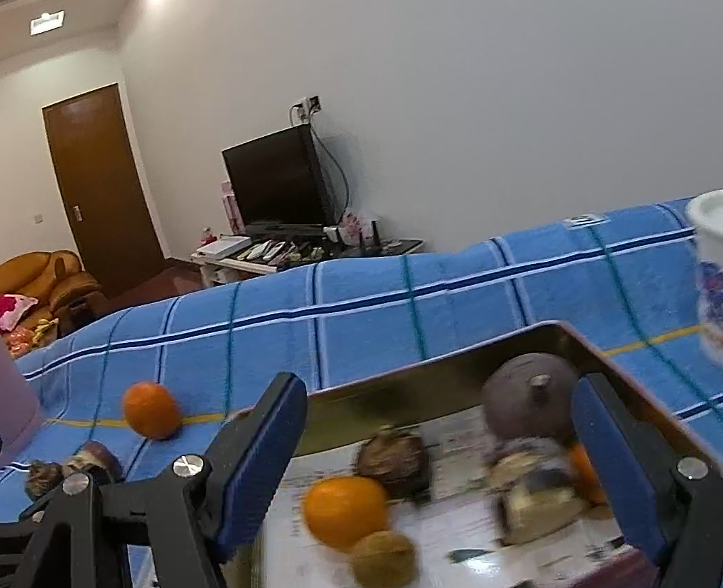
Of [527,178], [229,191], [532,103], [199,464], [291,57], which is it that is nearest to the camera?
[199,464]

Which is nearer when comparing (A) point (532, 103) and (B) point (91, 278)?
(A) point (532, 103)

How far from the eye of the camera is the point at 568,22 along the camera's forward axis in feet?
2.903

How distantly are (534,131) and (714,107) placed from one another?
1.795 feet

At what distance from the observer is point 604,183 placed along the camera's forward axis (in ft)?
3.403

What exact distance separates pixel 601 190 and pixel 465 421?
108.1 cm

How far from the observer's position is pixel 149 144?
3646mm

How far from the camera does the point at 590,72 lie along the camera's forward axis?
3.008 feet

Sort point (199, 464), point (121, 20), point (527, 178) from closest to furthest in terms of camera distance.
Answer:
point (199, 464)
point (527, 178)
point (121, 20)

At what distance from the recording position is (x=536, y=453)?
160 millimetres

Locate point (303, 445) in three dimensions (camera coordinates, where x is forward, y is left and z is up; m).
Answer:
(0.249, 0.037, -0.092)

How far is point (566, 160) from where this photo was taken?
1094 mm

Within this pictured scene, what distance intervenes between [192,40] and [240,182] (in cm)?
119.8

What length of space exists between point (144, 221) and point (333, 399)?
15.251 ft

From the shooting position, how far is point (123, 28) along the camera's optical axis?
3345mm

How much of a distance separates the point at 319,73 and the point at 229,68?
0.837 metres

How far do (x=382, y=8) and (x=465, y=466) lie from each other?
1.550 meters

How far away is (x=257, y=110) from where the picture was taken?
2.098 metres

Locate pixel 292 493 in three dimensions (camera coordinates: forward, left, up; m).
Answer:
(0.225, 0.043, -0.113)

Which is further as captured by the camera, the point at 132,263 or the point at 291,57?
the point at 132,263

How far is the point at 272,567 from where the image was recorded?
18.2 centimetres

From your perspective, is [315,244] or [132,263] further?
[132,263]

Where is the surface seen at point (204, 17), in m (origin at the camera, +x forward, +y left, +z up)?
(2.139, 1.062, 1.665)
